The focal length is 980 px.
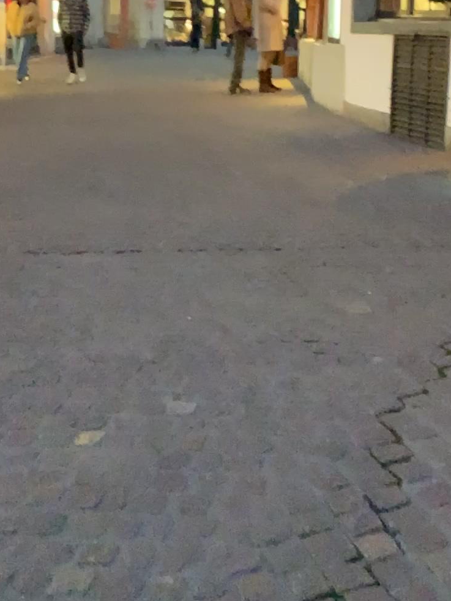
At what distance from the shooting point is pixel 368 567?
226 cm

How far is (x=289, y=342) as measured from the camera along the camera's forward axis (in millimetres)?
3601

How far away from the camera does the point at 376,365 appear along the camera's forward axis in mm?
3339

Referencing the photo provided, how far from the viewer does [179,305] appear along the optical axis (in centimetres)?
405

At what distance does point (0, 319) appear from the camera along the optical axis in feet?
13.3

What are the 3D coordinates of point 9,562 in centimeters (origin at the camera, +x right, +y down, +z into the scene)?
(-50, 61, 241)

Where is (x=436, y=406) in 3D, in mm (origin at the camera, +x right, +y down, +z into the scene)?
(642, 320, 3003)

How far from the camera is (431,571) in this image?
222cm

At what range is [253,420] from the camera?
3011mm

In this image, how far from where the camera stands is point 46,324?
3.95 metres

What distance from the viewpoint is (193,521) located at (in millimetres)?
2507

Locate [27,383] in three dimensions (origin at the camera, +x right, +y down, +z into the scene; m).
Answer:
(-0.67, 0.28, 3.40)
